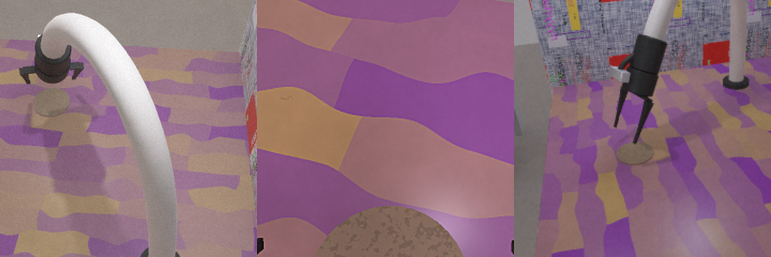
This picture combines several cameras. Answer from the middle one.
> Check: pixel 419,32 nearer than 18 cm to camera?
No.
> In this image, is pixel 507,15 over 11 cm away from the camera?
Yes.
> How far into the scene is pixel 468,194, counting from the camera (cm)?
About 19.1 cm.
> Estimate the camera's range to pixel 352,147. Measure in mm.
Its depth is about 220 mm.
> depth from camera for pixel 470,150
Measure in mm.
Its depth is about 203 mm.
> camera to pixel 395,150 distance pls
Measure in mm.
Looks like 213 mm.
